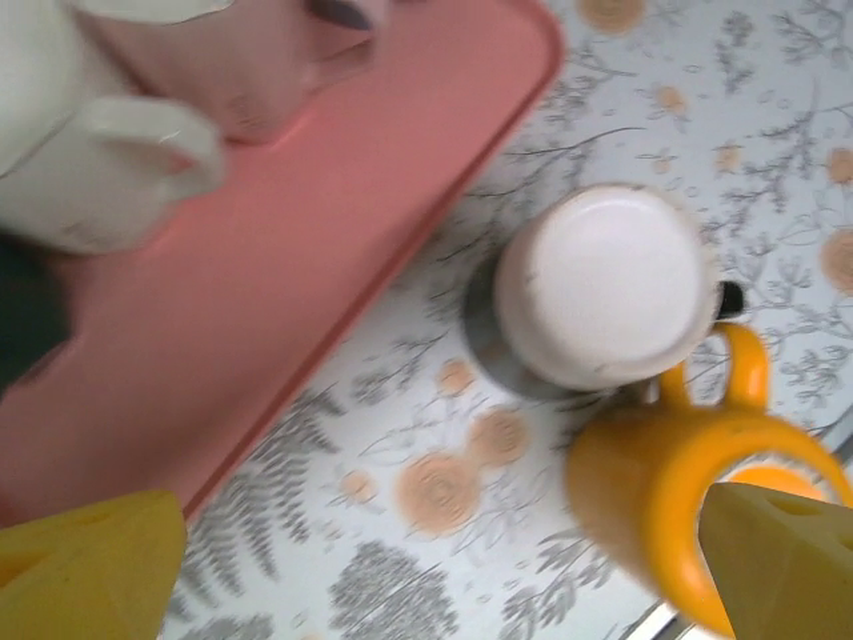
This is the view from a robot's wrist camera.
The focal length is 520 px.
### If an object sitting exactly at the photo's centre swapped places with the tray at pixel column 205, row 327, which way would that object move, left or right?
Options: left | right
left

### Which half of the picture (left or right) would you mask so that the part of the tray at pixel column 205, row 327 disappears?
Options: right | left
left

